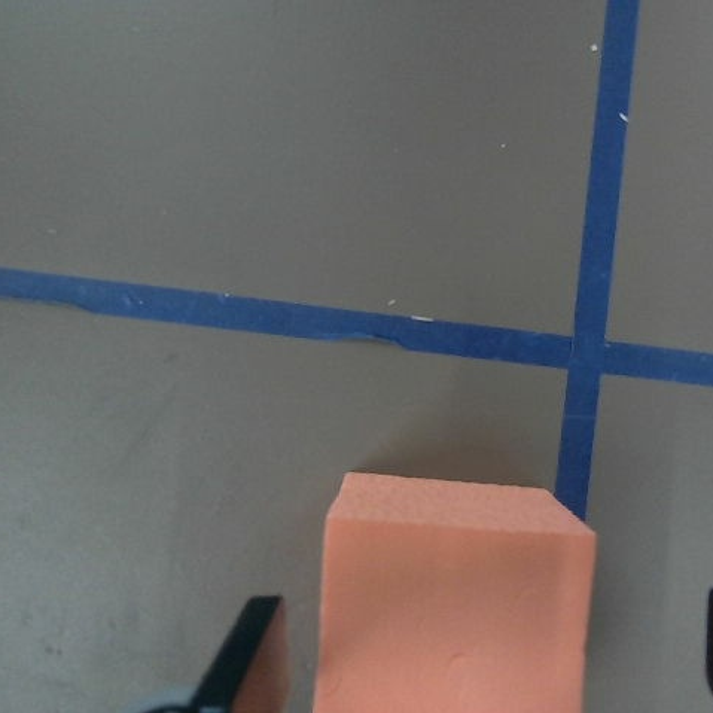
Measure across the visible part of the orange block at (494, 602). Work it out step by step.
Actual span ≈ 5.5 cm
Edges: (324, 592), (588, 608)
Span in pixels = √((588 − 324)² + (608 − 592)²) = 264 px
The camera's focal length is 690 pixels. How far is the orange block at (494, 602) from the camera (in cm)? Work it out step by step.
Depth = focal length × actual span / span in pixels = 690 × 5.5 / 264 = 14.4 cm
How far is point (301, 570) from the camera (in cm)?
20.0
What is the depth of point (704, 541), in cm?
20.7
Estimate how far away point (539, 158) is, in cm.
20.4
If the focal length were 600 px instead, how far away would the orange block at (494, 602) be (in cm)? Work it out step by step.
Depth = focal length × actual span / span in pixels = 600 × 5.5 / 264 = 12.5 cm
